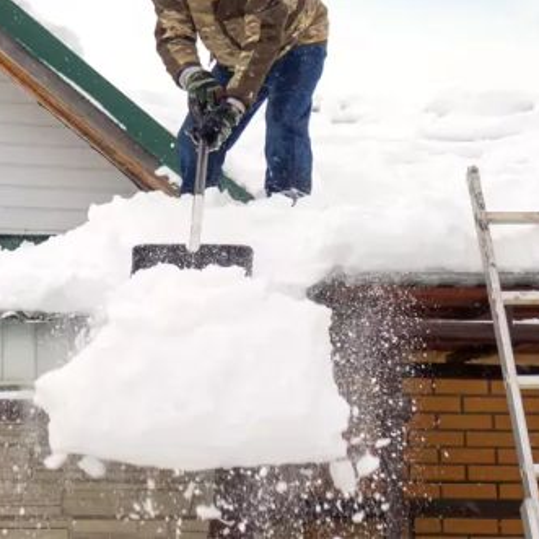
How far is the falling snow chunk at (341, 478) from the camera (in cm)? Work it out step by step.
Edges: (338, 460), (350, 496)
Actual size ≈ 13.8 cm
Size in the image = sqrt((350 - 338)^2 + (496 - 460)^2) = 38 px
Focal length ≈ 1200 px
Distance from the camera = focal length * actual size / size in the image = 1200 * 13.8 / 38 = 435.8 cm
